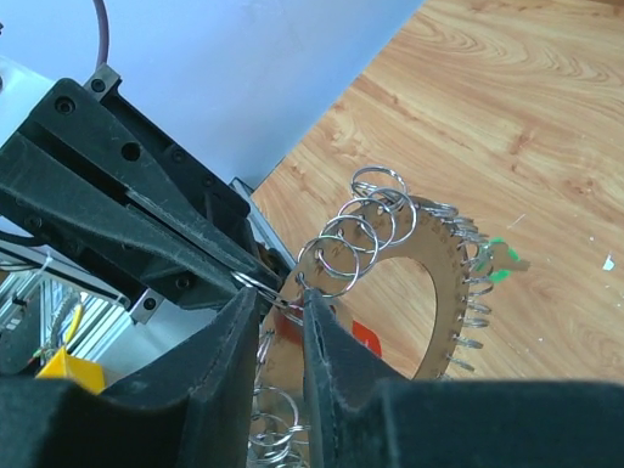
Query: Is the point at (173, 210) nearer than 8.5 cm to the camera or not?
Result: nope
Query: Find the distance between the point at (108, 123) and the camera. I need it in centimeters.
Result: 18.5
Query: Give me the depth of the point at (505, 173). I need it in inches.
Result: 20.1
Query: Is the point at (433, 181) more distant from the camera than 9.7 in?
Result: yep
